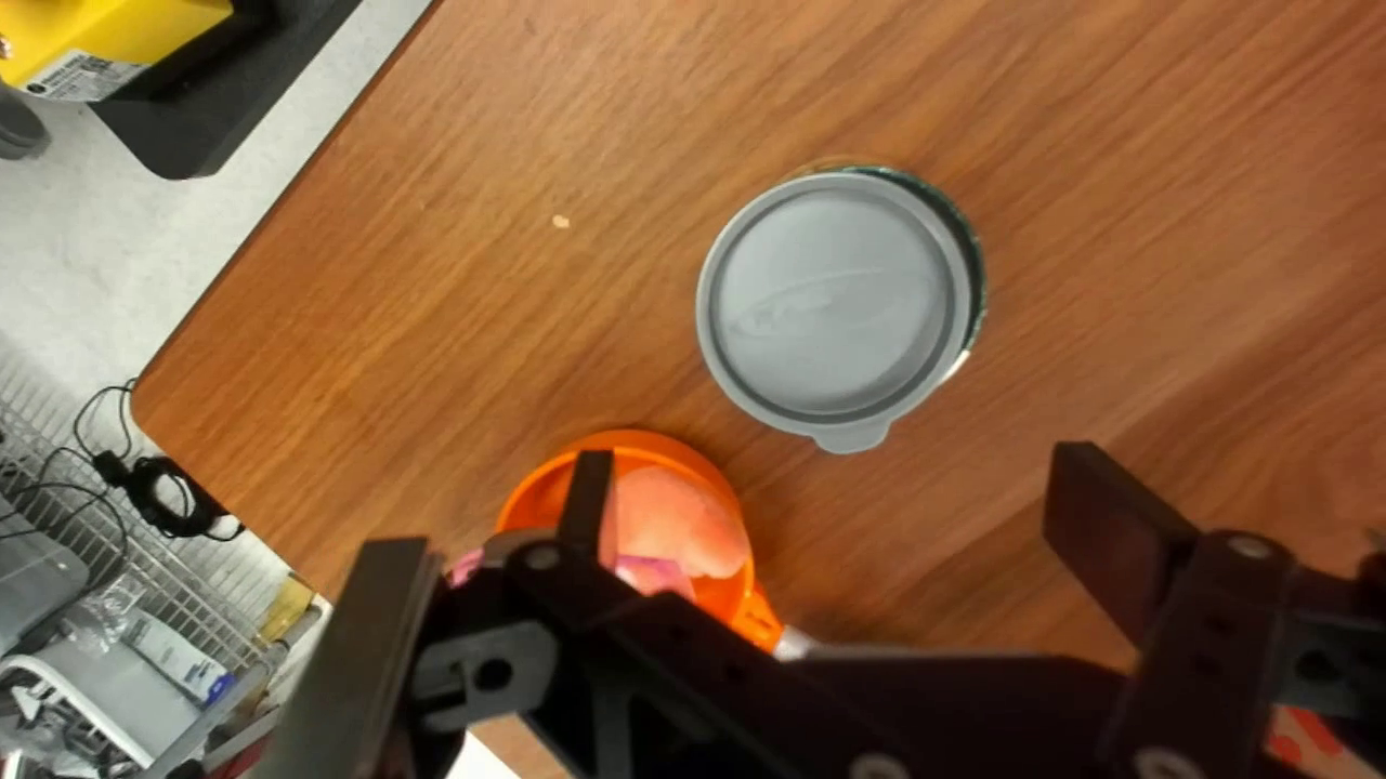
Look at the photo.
<question>Quick check: width of the grey lid near [834, 304]? (Unit: m) Just the number.</question>
<answer>0.071</answer>
<question>For this image, determine the depth of the grey lid near [834, 304]. (Unit: m) Just the number.</question>
<answer>0.201</answer>
